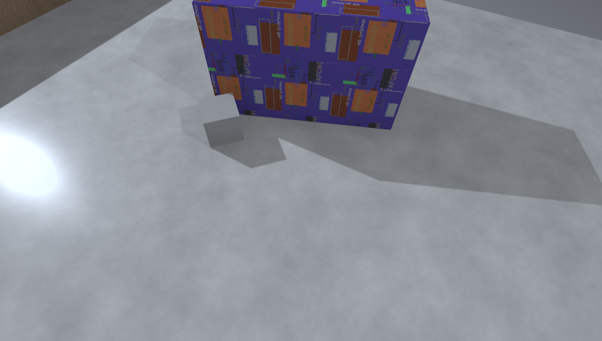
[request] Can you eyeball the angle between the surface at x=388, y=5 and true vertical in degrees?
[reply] 90
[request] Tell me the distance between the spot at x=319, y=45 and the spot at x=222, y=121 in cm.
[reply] 15
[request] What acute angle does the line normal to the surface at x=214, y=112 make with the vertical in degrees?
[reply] 0
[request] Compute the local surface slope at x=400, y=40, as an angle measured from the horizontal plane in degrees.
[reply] 90
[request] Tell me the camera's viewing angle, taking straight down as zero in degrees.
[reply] 36
